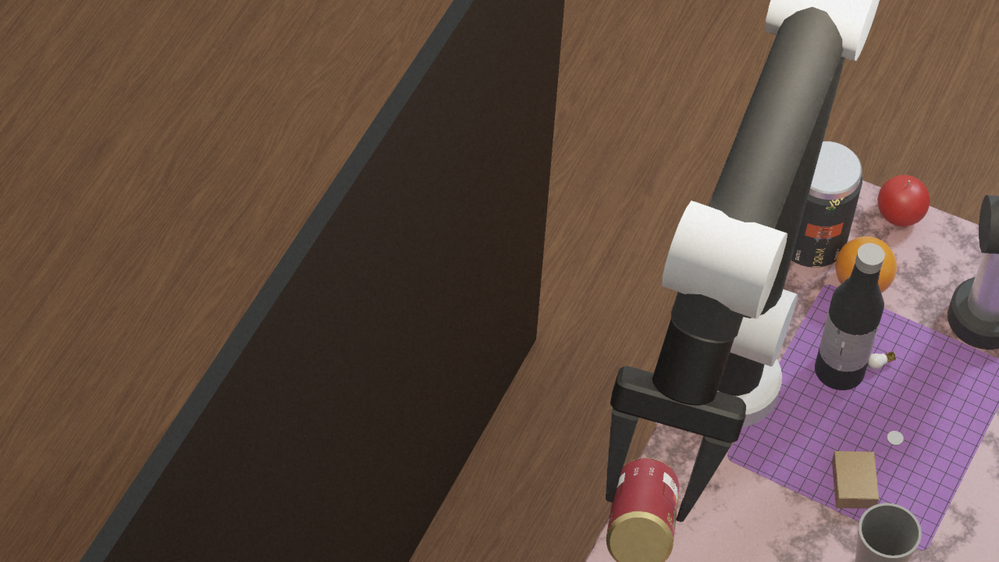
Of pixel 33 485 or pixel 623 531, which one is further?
pixel 33 485

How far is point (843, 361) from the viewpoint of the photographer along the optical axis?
9.136ft

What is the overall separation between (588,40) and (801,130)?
1704mm

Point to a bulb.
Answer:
(880,360)

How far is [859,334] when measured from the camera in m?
2.739

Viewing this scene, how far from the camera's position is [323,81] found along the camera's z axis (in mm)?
3934

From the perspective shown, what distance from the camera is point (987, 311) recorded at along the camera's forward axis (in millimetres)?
2841

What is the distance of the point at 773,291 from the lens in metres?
2.644

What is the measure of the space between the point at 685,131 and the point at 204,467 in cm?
166.2

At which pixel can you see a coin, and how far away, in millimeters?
[895, 438], 2795 millimeters

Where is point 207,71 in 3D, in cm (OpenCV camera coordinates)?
(-47.9, -34.3, 393.8)

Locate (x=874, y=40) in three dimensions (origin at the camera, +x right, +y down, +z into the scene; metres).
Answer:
(0.628, -0.403, 4.029)

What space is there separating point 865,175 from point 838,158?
1.031m

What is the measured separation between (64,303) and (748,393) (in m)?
1.296

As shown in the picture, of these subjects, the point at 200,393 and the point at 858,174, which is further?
the point at 858,174

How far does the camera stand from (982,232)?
275.6 cm

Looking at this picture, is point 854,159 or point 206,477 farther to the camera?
point 854,159

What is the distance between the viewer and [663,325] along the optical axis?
3674 millimetres

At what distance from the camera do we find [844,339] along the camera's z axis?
275.3cm
